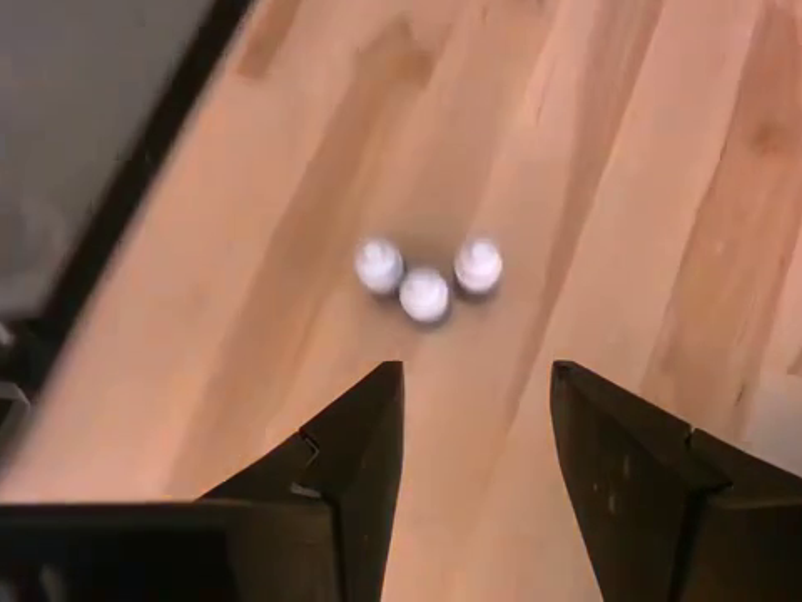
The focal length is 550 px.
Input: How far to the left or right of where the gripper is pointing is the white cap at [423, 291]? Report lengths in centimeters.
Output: Left: 1.5 centimeters
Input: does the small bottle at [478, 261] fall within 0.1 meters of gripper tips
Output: Yes
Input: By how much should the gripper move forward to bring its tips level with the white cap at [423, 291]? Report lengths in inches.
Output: 3.4 inches
